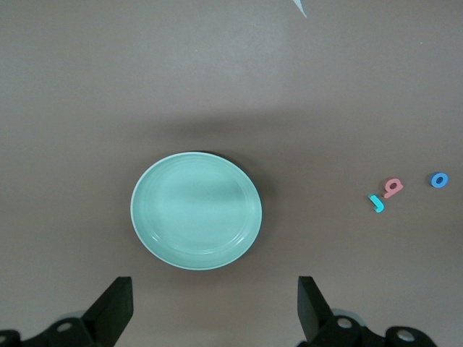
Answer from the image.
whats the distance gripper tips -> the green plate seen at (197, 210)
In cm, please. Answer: 28.5 cm
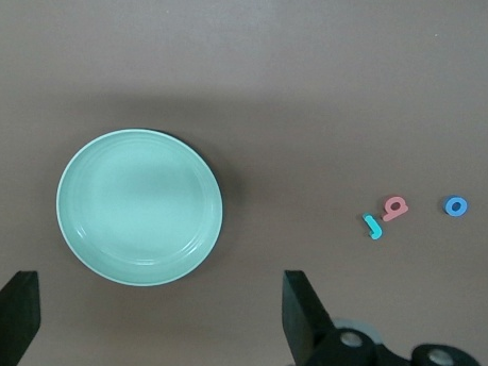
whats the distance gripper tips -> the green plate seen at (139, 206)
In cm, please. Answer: 35.1 cm
